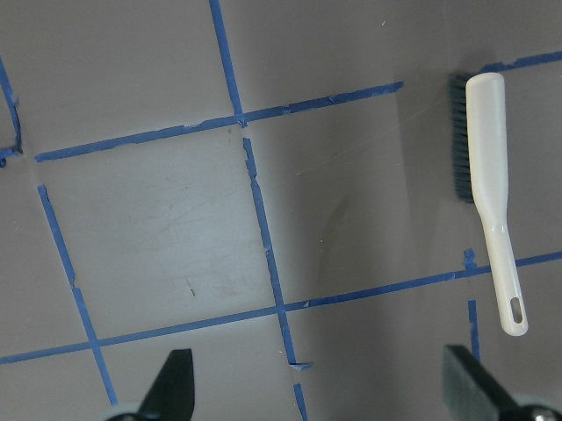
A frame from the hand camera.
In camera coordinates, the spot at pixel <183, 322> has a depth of 52 cm.
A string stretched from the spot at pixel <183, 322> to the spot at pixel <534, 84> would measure 50 cm.
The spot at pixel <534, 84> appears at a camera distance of 45 cm.
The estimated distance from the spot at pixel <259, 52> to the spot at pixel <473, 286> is 39 cm.
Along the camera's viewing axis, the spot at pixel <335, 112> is 46 cm out.
